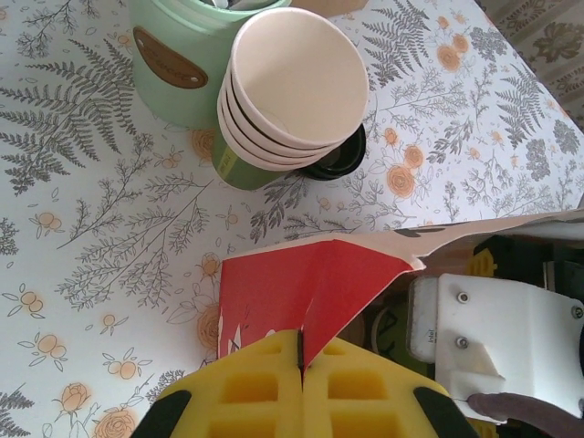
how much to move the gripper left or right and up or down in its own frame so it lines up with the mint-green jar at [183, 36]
2.8 inches left, then 3.1 inches up
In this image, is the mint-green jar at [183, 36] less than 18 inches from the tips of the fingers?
Yes
